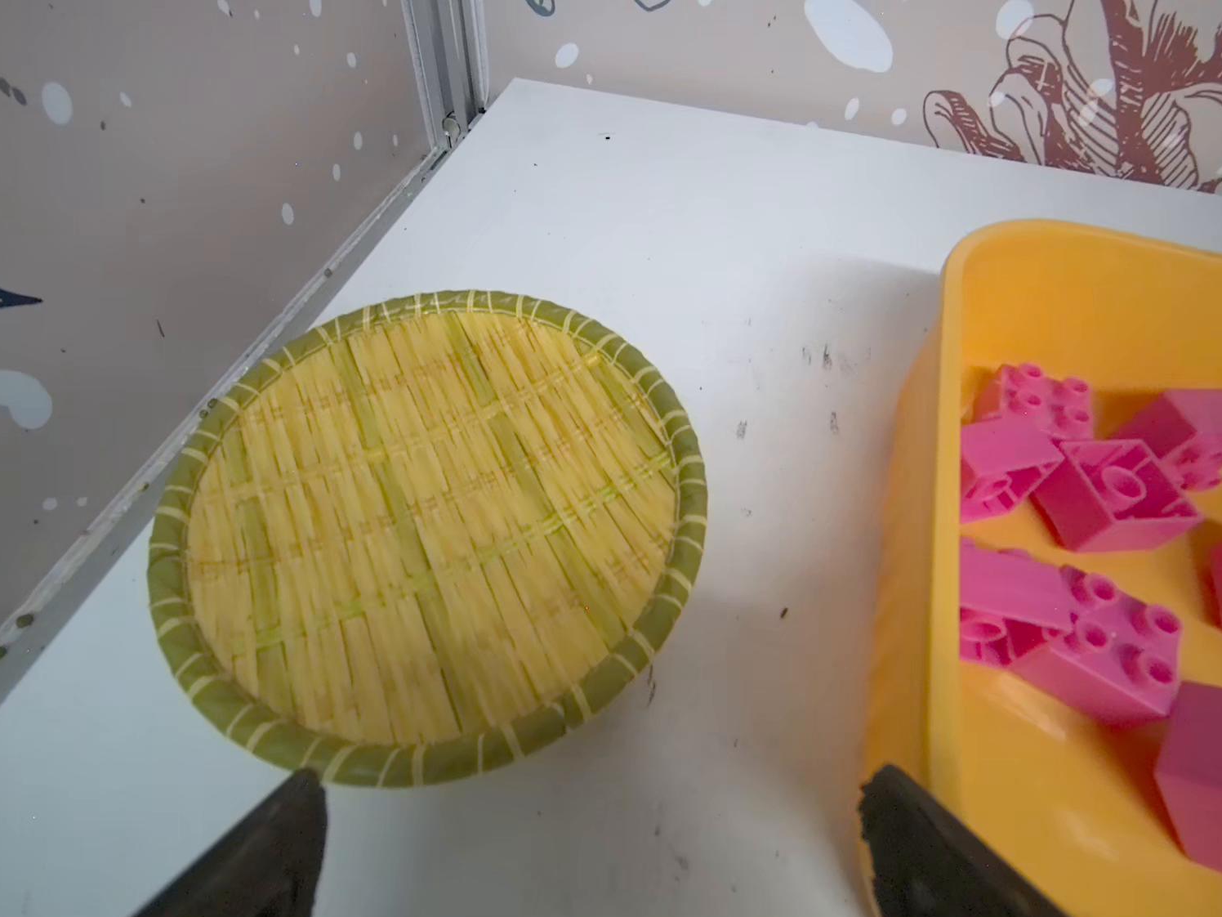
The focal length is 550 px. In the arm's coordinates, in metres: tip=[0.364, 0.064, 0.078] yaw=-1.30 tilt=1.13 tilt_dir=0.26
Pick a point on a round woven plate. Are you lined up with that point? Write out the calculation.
Round woven plate: at (431, 525)
Spot straight below the gripper: (582, 847)
Error right in the picture ≈ -0.053 m
Error up in the picture ≈ 0.088 m
Picture right, in the arm's axes = (cos(yaw), sin(yaw)) = (cos(-1.30), sin(-1.30)) = (0.267, -0.964)
Picture up, in the arm's axes = (-sin(yaw), cos(yaw)) = (0.964, 0.267)
Move = error right × picture right + error up × picture up = -0.053 × (0.267, -0.964) + 0.088 × (0.964, 0.267) = (0.071, 0.075) m
Goal = tip + move = (0.364, 0.064) + (0.071, 0.075) = (0.435, 0.139) m
Distance to move = √(0.071² + 0.075²) = 0.103 m
Lined up (within 0.02 m)? 0.103 ≥ 0.02, so no
